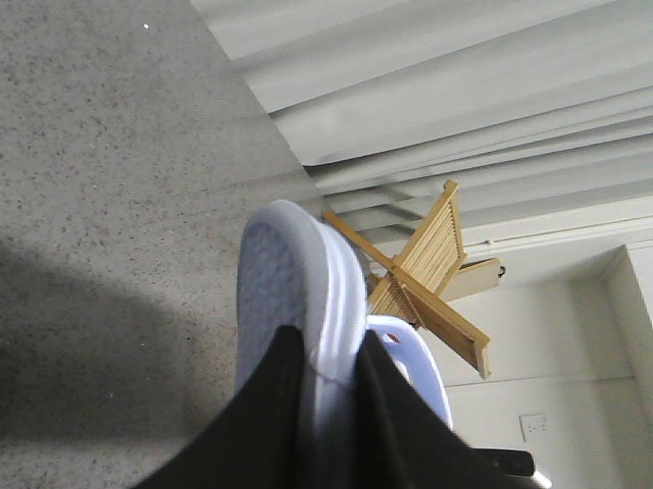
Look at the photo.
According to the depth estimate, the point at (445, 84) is 30.5 inches from the camera.
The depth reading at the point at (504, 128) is 35.5 inches.
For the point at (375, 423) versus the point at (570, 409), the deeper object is the point at (570, 409).
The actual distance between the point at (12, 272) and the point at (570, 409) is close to 69.1 inches.
